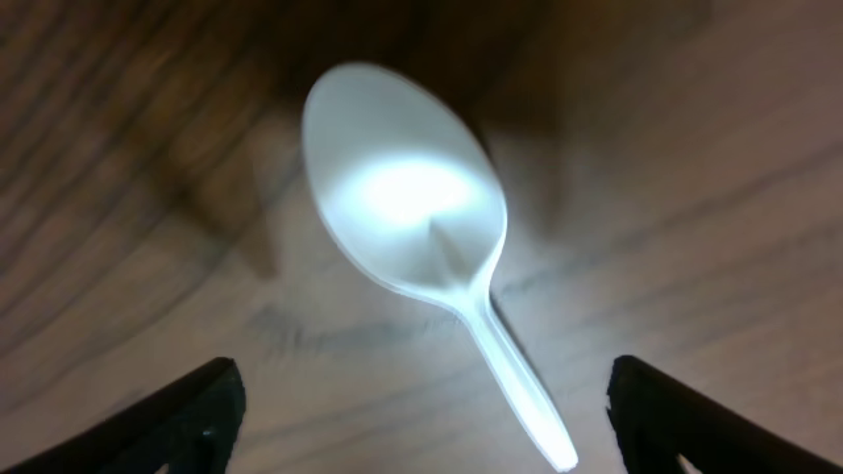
* **Cam-frame gripper up/down to face the spoon:** Up
* **the spoon distance along gripper axis:** 19 millimeters
* **hand lateral shift for the spoon:** Left 3 millimeters
